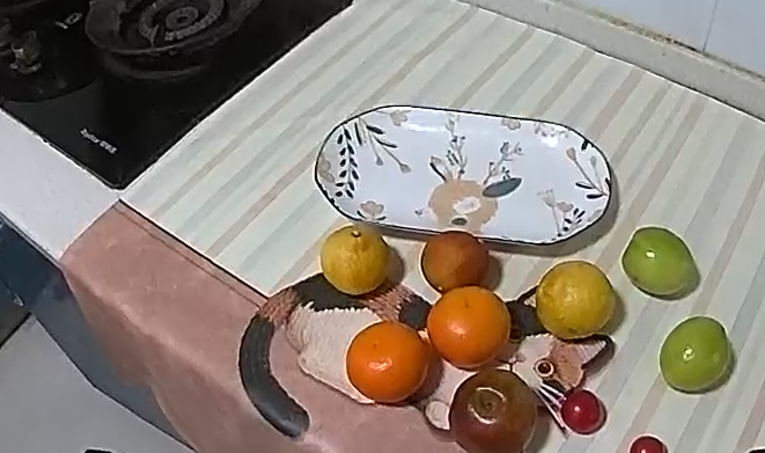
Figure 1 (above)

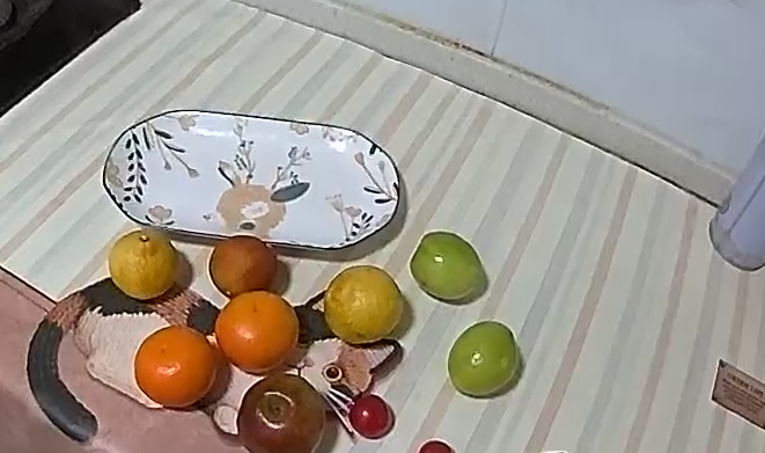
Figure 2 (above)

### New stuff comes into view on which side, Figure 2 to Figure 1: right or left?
Left

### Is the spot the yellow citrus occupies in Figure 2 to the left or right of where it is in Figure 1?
Left

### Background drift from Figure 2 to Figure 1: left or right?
Right

